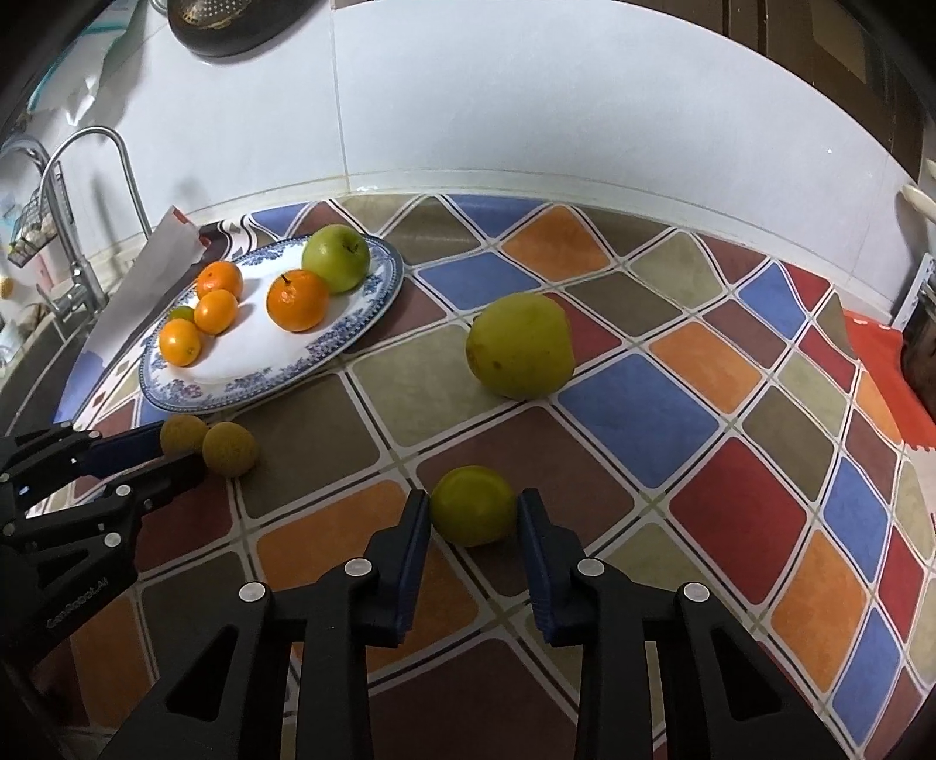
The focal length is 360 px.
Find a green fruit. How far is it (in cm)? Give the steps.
Pixel: (518, 346)
Opposite edges: (466, 355), (571, 338)
Size in the image = sqrt((571 - 466)^2 + (355 - 338)^2) = 106 px
Real size: about 4.6 cm
Distance = focal length * real size / size in the image = 360 * 4.6 / 106 = 15.6 cm
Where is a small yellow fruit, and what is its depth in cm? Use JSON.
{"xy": [229, 447], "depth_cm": 13.1}
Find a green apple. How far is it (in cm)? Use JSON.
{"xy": [336, 252], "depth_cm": 20.9}
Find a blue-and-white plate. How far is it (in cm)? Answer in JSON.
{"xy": [241, 365], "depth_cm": 19.1}
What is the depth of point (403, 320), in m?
0.218
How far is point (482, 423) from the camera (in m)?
0.165
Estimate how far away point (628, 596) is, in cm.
6.5
